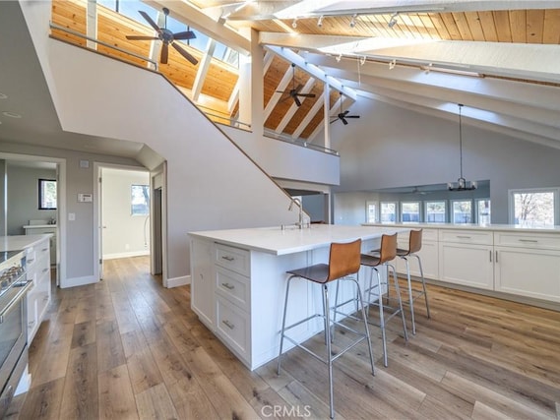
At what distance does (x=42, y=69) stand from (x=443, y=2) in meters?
3.23

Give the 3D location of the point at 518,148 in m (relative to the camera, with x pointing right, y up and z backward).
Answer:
(5.46, 1.42, -5.76)

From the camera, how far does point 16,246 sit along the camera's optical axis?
76.2 inches

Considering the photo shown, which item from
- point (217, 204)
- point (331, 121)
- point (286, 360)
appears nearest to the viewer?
point (286, 360)

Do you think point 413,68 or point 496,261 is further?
point 413,68

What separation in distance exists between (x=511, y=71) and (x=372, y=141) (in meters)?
5.82

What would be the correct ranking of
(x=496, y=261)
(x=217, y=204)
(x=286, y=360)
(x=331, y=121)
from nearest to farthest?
(x=286, y=360) → (x=496, y=261) → (x=217, y=204) → (x=331, y=121)

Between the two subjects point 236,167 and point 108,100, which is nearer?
point 108,100

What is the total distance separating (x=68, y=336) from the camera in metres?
2.26

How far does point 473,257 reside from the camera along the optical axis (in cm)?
329

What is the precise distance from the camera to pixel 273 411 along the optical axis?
4.71ft

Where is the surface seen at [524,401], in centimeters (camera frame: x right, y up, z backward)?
(146, -115, -151)

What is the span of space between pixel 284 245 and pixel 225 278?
71 centimetres

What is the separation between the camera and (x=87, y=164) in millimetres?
3927

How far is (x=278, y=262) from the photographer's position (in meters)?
1.93

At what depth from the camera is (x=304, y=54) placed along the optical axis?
6.73 metres

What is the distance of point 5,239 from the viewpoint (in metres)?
2.42

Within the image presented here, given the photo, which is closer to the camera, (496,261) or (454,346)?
(454,346)

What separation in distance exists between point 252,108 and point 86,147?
3.32m

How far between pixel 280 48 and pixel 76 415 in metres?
7.06

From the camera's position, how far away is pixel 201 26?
4812mm

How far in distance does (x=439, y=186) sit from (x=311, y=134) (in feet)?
17.1

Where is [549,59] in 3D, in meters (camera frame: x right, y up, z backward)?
(2.54, 1.42, -2.37)
